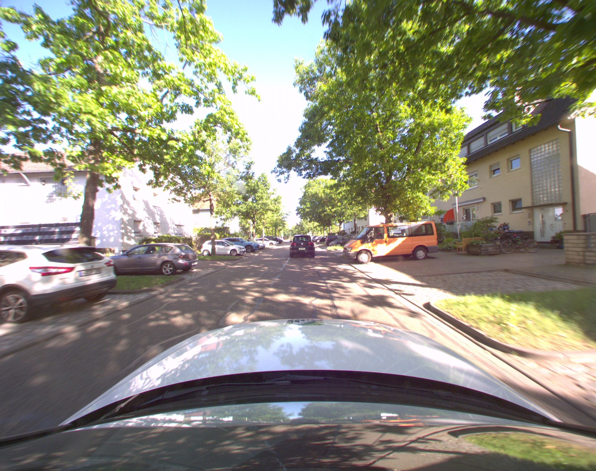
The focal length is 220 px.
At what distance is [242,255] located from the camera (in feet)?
66.8

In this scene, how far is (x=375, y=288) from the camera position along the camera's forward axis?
6434 mm

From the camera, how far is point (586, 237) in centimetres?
1111

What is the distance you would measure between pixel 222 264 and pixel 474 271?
12.4 metres

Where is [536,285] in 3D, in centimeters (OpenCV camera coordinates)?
(595, 128, 567)

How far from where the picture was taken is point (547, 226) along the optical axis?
1287 cm

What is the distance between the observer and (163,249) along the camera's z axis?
33.1 ft

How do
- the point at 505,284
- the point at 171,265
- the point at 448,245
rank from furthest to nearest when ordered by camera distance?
the point at 448,245, the point at 171,265, the point at 505,284

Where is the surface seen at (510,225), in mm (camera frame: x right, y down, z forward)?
(14027, -560, 15011)

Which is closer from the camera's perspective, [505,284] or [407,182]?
[505,284]

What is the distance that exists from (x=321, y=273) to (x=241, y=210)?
2072 cm

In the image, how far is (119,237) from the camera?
16.8 meters

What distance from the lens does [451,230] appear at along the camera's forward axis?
15954mm

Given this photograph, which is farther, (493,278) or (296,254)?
(296,254)

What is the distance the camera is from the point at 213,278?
9.10 meters

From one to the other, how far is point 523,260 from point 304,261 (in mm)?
9916

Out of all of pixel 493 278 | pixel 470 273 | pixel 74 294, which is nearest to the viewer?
pixel 74 294

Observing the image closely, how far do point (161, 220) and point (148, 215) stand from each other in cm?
191

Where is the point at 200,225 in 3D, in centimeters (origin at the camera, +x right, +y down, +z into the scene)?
(-1755, -152, 3854)

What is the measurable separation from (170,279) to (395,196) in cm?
1211

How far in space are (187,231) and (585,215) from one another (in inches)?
1260

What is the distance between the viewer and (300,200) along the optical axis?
45.2 m
